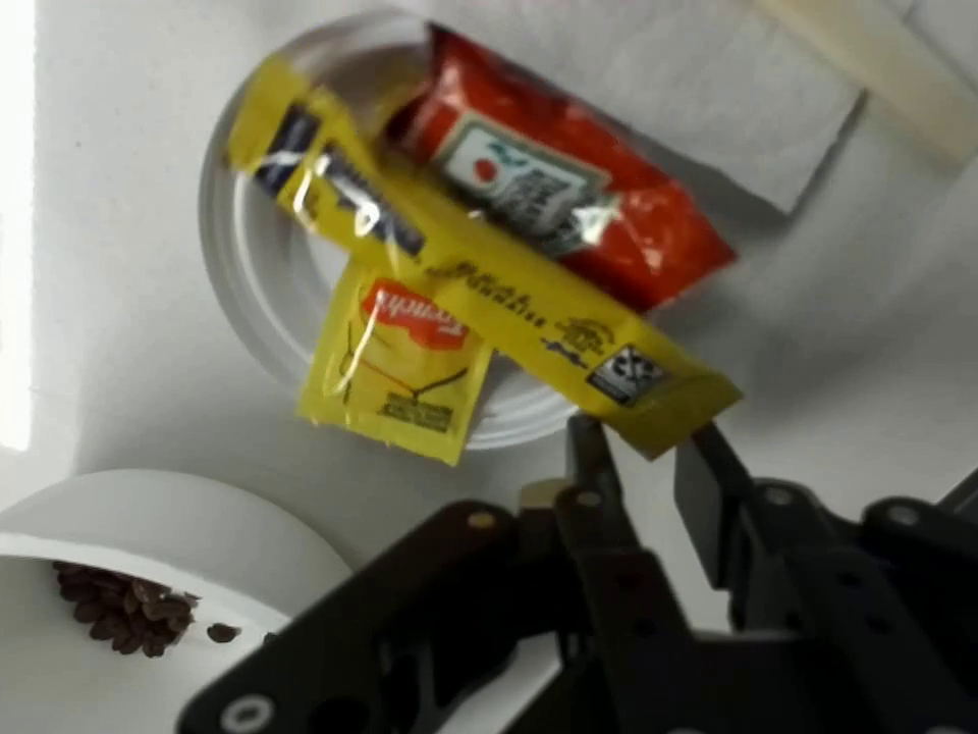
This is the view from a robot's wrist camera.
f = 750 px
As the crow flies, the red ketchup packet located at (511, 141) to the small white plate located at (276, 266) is 7 centimeters.
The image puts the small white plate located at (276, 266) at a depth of 17 centimeters.
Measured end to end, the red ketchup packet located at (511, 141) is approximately 6 centimeters.
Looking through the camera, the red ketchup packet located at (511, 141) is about 13 centimeters away.
